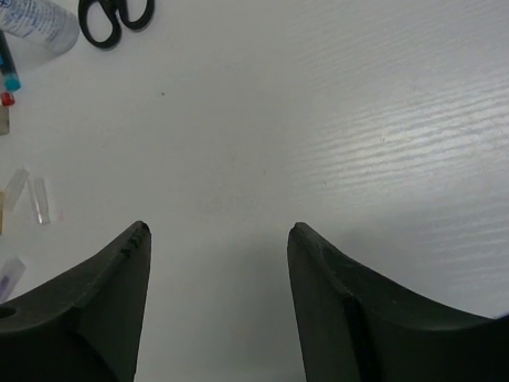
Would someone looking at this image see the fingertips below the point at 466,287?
No.
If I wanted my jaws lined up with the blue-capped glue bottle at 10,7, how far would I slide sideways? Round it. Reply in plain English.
Roughly 12 cm left for the blue-capped glue bottle at 10,7.
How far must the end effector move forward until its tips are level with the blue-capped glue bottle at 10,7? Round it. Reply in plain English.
It's 16 cm.
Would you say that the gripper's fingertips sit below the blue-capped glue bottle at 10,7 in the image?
Yes.
